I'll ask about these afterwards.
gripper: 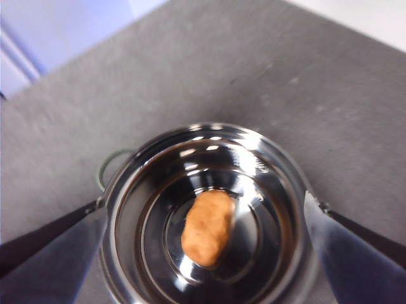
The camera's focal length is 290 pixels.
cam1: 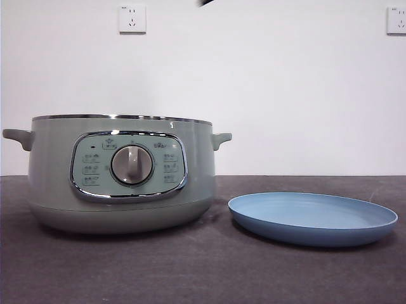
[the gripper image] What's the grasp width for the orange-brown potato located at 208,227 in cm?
5.6 centimeters
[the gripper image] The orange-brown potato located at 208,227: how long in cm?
9.3 centimeters
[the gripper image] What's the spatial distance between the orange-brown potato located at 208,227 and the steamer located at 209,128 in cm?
12.0 centimeters
